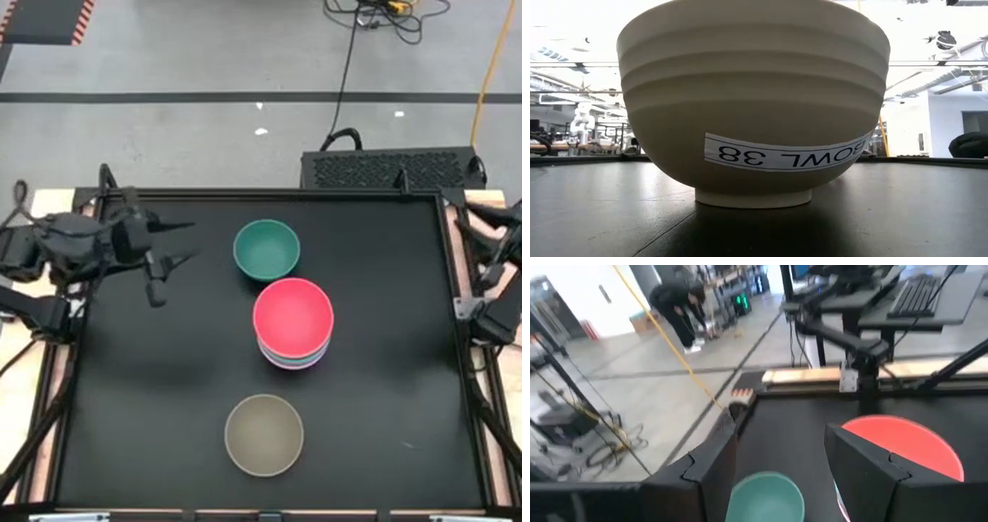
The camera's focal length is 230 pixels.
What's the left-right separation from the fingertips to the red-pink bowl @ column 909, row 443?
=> Right: 20.5 cm
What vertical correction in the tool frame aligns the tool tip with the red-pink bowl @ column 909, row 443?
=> Down: 12.4 cm
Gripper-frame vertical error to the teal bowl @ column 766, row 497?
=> Down: 29.6 cm
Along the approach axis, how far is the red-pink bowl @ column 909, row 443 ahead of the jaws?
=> 19.4 cm
